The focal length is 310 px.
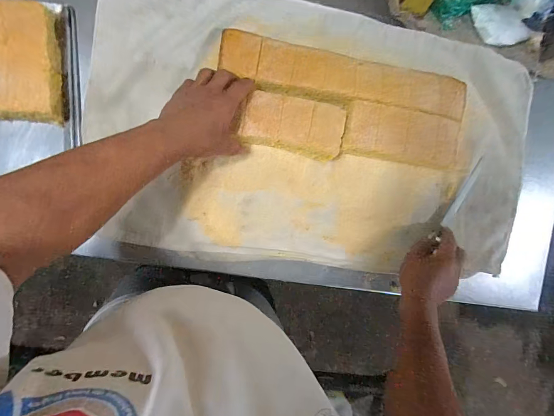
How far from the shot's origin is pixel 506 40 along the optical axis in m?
0.58

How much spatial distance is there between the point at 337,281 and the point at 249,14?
0.48m

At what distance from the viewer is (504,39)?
57.6cm

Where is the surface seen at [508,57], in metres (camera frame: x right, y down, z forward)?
(0.437, -0.285, 0.601)

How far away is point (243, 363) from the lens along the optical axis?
28.3 cm

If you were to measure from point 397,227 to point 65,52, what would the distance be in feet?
2.05

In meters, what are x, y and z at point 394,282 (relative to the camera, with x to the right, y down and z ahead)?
(0.200, 0.128, 0.541)

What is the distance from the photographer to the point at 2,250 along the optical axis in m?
0.23

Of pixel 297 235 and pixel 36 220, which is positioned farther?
pixel 297 235

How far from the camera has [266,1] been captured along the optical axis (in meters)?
0.51

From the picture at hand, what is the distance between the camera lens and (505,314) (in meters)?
0.47

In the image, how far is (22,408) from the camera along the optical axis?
156mm

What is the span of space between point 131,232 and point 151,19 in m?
0.34

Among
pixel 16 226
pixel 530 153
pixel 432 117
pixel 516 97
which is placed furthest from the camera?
pixel 530 153

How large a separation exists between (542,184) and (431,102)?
0.35 metres

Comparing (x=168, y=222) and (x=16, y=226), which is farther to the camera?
(x=168, y=222)

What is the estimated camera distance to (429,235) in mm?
577

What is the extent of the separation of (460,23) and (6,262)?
0.74 metres

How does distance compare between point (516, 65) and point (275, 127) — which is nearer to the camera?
point (275, 127)

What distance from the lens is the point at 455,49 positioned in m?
0.56

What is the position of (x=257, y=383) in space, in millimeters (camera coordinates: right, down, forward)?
(-17, 149, 265)

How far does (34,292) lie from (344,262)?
446 mm

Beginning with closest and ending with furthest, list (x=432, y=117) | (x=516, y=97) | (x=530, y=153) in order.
(x=432, y=117) < (x=516, y=97) < (x=530, y=153)
